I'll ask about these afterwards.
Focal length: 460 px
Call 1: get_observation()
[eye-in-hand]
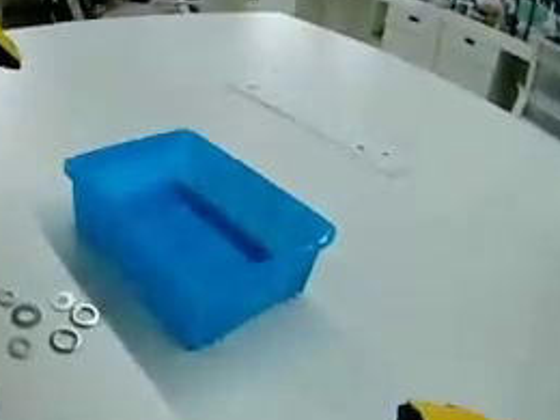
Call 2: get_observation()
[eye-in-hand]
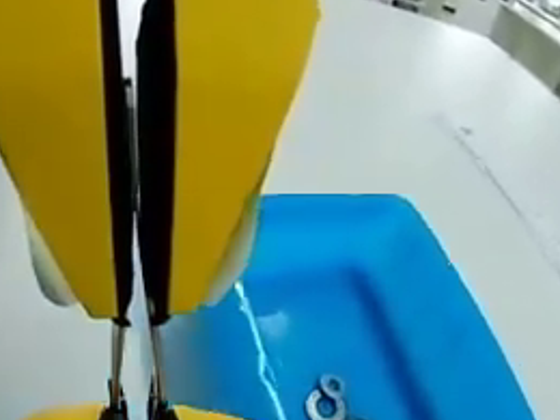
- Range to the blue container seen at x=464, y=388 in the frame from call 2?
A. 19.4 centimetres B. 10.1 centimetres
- A. 19.4 centimetres
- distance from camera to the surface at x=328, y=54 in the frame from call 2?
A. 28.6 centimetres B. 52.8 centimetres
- B. 52.8 centimetres
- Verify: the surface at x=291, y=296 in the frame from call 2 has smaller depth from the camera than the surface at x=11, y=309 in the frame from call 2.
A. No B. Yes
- A. No
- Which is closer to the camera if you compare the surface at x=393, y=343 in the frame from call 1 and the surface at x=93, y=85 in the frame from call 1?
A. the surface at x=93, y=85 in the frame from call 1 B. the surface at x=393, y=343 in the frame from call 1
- B. the surface at x=393, y=343 in the frame from call 1
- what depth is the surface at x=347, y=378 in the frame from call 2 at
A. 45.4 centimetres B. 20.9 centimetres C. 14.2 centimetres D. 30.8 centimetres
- B. 20.9 centimetres
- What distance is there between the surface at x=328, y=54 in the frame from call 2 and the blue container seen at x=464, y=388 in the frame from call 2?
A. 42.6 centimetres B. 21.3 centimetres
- A. 42.6 centimetres
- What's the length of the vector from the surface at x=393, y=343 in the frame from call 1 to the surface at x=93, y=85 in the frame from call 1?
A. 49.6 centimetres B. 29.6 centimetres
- A. 49.6 centimetres
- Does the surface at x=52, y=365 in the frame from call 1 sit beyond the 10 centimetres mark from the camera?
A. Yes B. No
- A. Yes
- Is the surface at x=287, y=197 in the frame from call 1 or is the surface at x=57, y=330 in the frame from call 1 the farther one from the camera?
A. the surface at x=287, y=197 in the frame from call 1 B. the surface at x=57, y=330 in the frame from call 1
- A. the surface at x=287, y=197 in the frame from call 1
